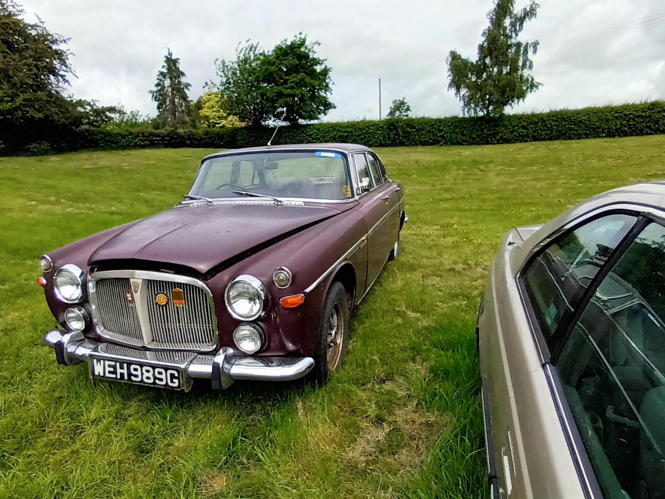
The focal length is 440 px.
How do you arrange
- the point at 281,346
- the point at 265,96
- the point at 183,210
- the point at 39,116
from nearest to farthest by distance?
the point at 281,346, the point at 183,210, the point at 39,116, the point at 265,96

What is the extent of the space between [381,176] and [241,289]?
11.2 feet

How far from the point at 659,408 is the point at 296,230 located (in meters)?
2.18

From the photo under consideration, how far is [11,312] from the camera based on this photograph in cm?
420

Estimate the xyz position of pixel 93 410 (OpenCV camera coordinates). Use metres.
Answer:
(-1.52, 1.02, 2.65)

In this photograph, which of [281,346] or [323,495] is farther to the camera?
[281,346]

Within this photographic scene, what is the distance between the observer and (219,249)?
2.51 m

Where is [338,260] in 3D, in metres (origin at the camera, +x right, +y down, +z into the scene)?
(0.03, 0.07, 2.94)

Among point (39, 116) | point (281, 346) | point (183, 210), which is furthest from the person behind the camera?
point (39, 116)

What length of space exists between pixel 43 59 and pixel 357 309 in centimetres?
2621

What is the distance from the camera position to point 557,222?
2.41m

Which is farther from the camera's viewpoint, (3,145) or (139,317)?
(3,145)

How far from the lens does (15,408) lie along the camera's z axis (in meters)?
2.67

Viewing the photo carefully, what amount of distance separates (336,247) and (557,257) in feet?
4.24

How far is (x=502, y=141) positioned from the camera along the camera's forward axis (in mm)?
25204

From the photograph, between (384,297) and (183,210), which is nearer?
(183,210)

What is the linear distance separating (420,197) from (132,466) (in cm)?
1071

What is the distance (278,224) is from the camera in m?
3.02

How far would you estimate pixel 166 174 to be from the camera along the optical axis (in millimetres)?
15380

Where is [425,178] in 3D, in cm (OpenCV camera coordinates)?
(319, -249, 1560)

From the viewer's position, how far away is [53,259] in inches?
111

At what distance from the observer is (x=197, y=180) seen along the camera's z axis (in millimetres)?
4129

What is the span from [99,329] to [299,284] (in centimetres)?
136
